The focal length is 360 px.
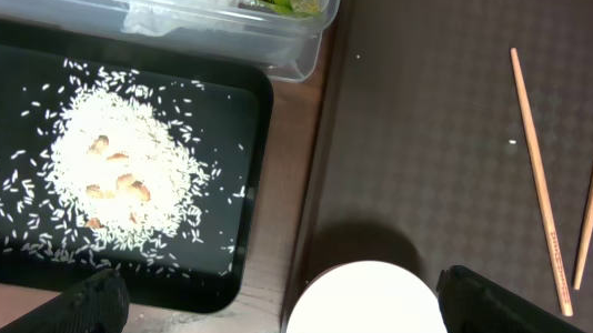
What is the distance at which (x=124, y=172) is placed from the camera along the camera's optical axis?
293mm

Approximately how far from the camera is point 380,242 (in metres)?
0.314

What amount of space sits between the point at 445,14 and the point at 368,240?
21.7 centimetres

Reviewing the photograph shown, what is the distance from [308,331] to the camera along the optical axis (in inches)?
11.80

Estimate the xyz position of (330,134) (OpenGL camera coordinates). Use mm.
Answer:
(29, 28, -315)

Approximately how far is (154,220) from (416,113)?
0.799 feet

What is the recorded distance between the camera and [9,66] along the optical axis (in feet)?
0.946

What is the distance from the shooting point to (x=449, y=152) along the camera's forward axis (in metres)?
0.325

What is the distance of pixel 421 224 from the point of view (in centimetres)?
31.9

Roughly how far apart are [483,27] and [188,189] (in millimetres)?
304

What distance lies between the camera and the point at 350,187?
1.030ft

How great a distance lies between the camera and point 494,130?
331mm

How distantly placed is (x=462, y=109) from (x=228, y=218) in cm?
22.9

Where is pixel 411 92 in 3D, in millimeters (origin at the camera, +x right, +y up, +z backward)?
(102, 66, -325)

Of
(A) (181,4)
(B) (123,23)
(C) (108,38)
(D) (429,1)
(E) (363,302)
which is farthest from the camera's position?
(D) (429,1)

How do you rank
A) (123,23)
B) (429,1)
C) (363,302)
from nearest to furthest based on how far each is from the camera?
(123,23), (363,302), (429,1)

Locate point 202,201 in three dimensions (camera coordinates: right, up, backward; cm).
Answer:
(-7.9, -2.9, -29.9)

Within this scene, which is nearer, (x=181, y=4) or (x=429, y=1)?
(x=181, y=4)

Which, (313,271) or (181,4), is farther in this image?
(313,271)

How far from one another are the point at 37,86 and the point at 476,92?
1.259 ft

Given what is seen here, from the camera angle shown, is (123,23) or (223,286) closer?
(123,23)

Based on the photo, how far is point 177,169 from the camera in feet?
0.978

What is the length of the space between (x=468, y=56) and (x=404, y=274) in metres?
0.206
